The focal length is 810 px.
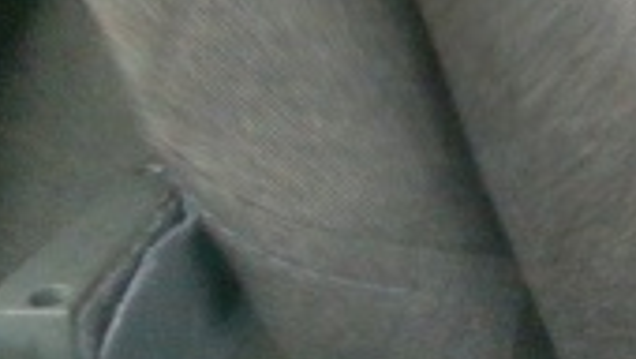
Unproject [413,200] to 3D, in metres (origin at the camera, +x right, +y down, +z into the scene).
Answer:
(0.010, 0.002, 0.086)

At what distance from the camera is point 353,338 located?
3.42 inches

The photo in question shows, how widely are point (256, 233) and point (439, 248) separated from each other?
0.02m

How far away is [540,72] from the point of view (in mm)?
82

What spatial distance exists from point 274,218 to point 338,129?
0.01m

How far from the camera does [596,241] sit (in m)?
0.08

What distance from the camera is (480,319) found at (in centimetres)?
8.8

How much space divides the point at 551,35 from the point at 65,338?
0.175 ft

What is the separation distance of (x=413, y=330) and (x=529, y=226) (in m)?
0.02

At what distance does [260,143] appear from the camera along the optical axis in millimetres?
84

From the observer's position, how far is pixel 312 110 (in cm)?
8.4

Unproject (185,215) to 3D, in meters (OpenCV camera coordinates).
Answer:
(-0.013, 0.004, 0.088)

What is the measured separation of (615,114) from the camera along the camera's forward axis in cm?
8.1

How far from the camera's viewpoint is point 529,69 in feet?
0.27

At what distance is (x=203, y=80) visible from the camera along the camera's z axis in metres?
0.08

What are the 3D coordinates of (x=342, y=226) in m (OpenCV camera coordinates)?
(0.003, 0.005, 0.086)
